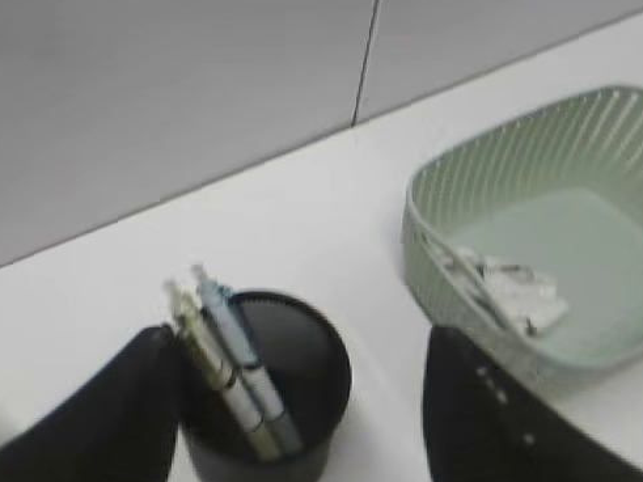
Does the surface at (326, 77) appear deeper in the image than the surface at (211, 425)? Yes or no? Yes
Does the surface at (572, 194) appear deeper in the image than the surface at (596, 16)? Yes or no? No
Does the surface at (482, 174) appear deeper in the image than the surface at (316, 380)? Yes or no? Yes
how far is the surface at (326, 77) from the surface at (629, 453) in real life
Roughly is fine. Write numbers in words. Two hundred ninety-four millimetres
Range to the surface at (629, 453)? Roughly is fine. Write numbers in words. Three hundred seventy-nine millimetres
